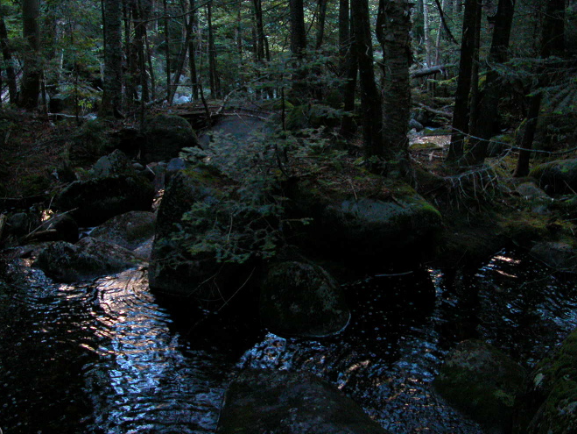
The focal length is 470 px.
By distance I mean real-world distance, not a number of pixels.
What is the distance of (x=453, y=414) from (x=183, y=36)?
24.5 metres

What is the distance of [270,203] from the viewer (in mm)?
6536

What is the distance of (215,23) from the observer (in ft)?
84.5

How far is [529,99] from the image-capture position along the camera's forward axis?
457 inches

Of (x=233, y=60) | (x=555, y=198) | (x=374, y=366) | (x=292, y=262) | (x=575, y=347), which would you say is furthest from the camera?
(x=233, y=60)

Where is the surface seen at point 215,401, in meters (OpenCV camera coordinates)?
(-0.74, 1.88, 4.82)

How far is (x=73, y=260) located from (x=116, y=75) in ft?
30.8

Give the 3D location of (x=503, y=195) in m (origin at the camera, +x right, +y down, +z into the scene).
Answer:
(4.37, -0.43, 9.50)

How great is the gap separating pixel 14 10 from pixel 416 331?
1453 centimetres

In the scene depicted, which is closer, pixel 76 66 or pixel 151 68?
pixel 76 66

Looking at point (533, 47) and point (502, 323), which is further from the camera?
point (533, 47)

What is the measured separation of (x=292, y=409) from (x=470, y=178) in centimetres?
676

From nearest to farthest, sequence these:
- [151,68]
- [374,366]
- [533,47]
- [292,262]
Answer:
[374,366] → [292,262] → [533,47] → [151,68]

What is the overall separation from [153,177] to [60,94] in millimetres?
6114

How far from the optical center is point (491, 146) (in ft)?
41.0

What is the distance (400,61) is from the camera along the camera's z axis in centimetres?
748

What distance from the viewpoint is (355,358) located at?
5.49 m

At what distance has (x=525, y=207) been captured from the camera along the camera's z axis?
30.7 feet

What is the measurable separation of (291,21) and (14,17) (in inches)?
525

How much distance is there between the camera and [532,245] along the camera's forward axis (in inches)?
334

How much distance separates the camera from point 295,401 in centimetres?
418

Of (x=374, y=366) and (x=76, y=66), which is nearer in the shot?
(x=374, y=366)

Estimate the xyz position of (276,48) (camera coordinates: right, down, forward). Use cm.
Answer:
(-68, -934, 2572)
